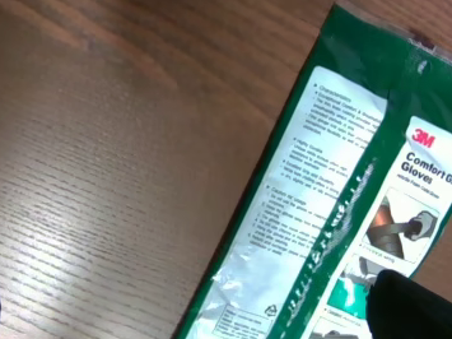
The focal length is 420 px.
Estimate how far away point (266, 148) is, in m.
0.258
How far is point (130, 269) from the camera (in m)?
0.264
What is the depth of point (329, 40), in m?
0.254
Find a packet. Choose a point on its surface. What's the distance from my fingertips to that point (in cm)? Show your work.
Where the fingertips would meet: pixel (176, 292), depth ≈ 9.5 cm
Packet: pixel (390, 121), depth ≈ 25.4 cm
Forward = object depth - fingertip depth = 25.4 - 9.5 = 15.9 cm
Right of the fingertips ≈ 13.0 cm
Down from the fingertips ≈ -4.9 cm
Distance = √(forward² + right² + down²) = √(15.9² + 13.0² + (-4.9)²) = 21.1 cm
